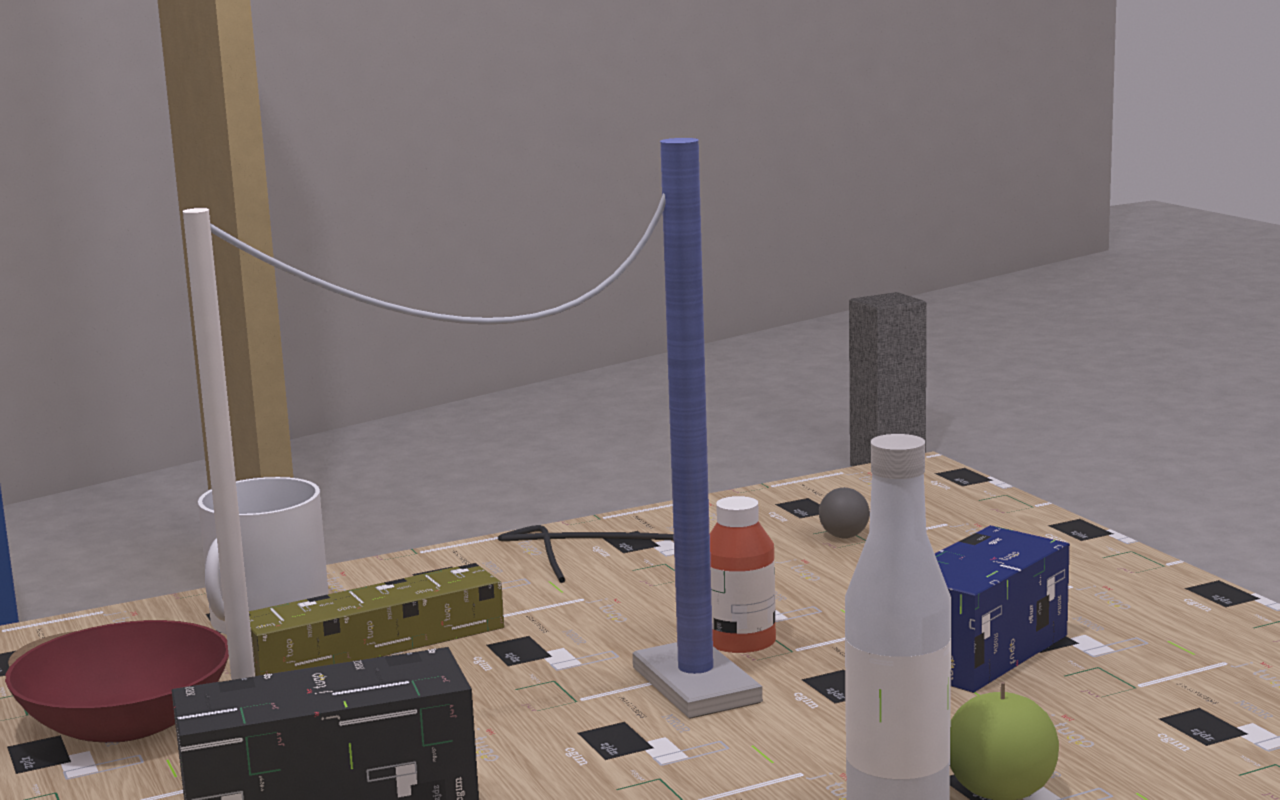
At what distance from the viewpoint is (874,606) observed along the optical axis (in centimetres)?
103.0

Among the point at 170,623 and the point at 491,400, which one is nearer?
the point at 170,623

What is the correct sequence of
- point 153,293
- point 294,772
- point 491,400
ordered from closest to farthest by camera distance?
1. point 294,772
2. point 153,293
3. point 491,400

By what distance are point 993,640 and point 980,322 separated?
4177 millimetres

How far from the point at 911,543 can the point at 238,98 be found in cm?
228.5

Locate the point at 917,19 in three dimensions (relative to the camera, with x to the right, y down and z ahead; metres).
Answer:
(0.828, -1.135, 5.519)

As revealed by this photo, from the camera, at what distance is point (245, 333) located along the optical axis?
319.0 centimetres

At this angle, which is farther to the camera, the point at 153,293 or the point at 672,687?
the point at 153,293

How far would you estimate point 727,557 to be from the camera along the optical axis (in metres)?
1.314

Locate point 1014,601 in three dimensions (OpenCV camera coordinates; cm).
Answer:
(25.8, 13.9, 127.3)

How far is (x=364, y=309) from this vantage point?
4.508m

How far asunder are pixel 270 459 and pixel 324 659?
1967mm

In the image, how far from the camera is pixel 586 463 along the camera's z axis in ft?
13.688

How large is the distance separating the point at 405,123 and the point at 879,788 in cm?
361.1

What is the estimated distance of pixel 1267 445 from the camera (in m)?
4.115

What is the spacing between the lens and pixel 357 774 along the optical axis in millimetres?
1050

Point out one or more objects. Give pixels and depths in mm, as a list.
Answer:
- bowl (115, 677): 1299 mm
- bottle (897, 641): 1028 mm

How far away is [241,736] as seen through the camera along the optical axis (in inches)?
40.28
